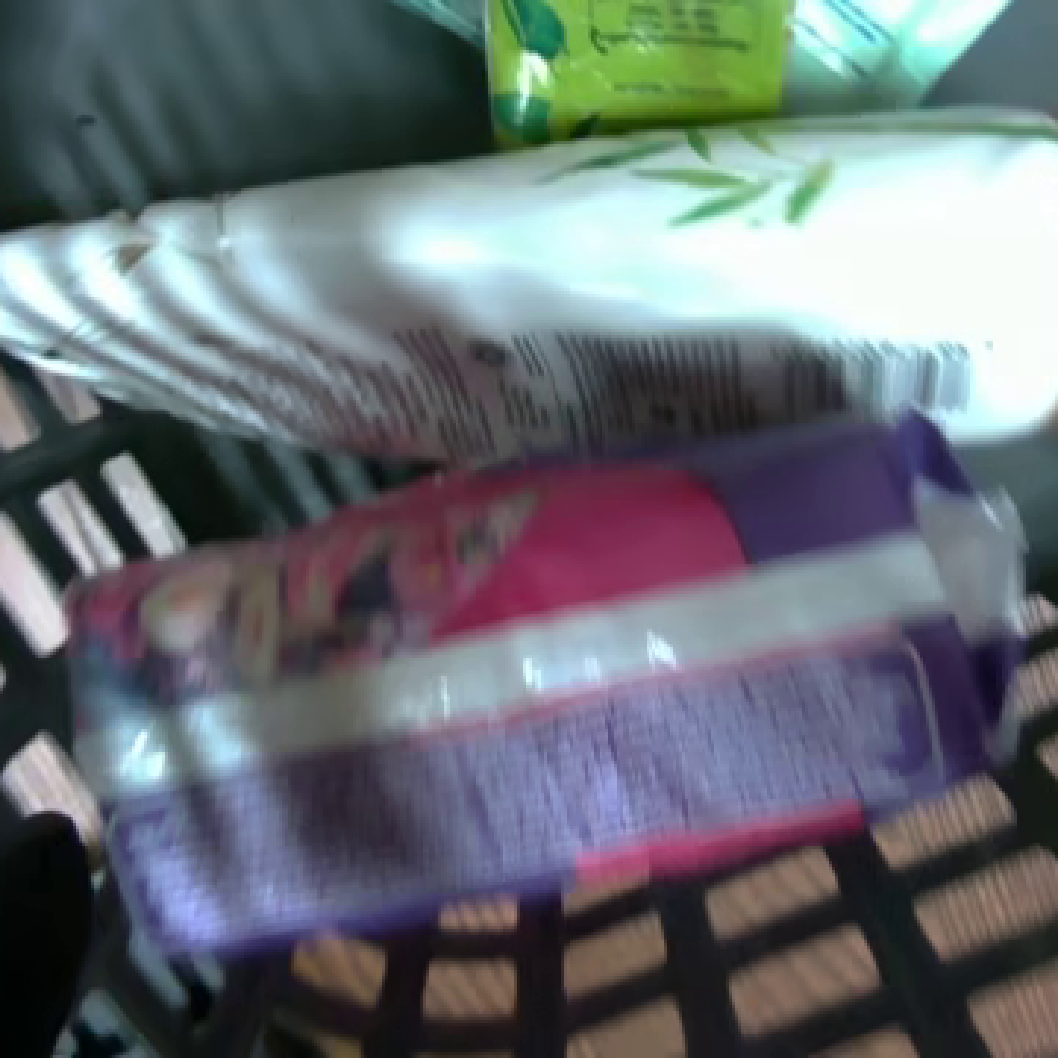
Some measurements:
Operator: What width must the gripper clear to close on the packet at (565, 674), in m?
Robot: About 0.053 m.
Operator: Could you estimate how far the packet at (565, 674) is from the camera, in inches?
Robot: About 4.5 in.
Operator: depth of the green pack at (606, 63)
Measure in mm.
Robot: About 155 mm.
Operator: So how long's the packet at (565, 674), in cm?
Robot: About 12.2 cm.
